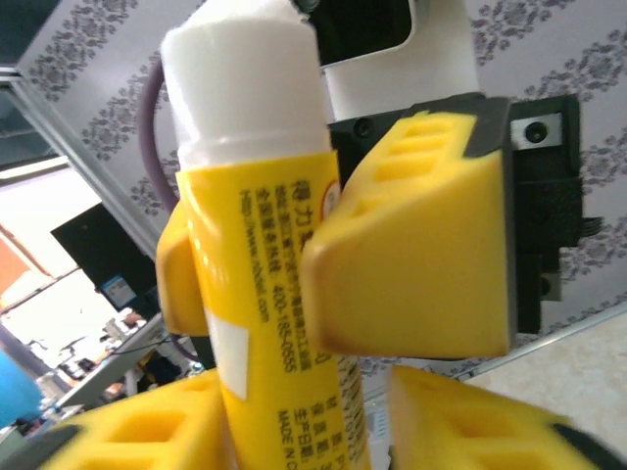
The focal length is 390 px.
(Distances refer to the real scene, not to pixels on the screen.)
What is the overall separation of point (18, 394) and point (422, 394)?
137.74 inches

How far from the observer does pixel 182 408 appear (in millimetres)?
70

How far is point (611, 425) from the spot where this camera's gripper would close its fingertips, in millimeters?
574

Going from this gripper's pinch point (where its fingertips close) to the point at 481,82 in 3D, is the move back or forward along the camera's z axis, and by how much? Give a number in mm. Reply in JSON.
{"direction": "forward", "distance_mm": 490}

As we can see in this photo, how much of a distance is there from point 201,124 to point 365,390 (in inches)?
33.78

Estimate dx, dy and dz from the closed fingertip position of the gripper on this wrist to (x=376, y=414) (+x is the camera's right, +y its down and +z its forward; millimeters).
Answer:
(125, 314, 670)

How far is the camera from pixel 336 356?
0.066 m

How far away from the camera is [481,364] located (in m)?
0.727

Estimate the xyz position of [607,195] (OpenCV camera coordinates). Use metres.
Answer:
(0.474, -0.071, 0.614)

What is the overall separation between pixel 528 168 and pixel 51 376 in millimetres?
3564

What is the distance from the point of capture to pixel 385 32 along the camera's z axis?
123 millimetres

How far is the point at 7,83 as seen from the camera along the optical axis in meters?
0.665

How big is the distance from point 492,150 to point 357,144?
6.7 cm

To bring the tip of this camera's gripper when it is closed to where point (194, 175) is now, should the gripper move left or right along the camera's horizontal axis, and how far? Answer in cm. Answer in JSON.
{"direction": "left", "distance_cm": 1.7}

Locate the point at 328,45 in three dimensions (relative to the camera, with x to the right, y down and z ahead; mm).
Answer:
(5, -66, 131)

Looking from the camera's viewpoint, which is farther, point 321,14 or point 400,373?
point 321,14

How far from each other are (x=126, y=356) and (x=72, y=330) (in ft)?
10.001

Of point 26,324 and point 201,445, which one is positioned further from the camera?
point 26,324

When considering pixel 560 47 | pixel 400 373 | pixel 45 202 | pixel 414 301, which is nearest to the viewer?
pixel 414 301

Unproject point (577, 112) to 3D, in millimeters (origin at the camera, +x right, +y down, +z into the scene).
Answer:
(74, -36, 107)

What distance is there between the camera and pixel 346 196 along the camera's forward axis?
6.5 centimetres

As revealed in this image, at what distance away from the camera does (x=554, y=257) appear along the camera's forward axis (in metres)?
0.113

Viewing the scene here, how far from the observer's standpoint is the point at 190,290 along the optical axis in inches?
2.72

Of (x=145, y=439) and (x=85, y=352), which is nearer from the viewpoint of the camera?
(x=145, y=439)

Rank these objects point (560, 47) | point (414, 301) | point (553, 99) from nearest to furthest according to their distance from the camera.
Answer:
point (414, 301) → point (553, 99) → point (560, 47)

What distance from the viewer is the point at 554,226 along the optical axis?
105mm
